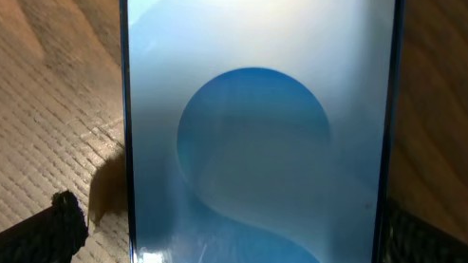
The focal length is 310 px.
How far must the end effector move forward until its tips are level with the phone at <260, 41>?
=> 17 millimetres
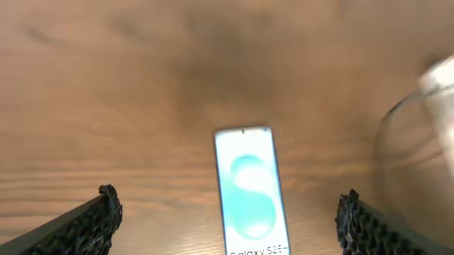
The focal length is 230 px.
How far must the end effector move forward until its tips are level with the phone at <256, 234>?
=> 110 millimetres
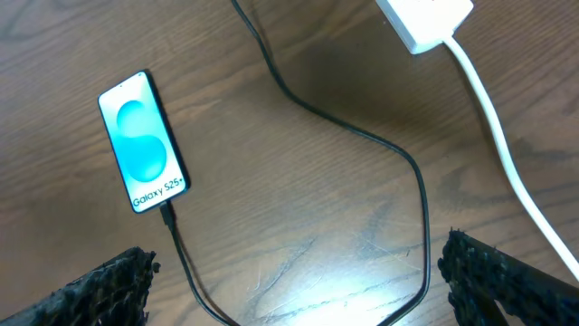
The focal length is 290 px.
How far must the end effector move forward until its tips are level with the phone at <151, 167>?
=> 225 millimetres
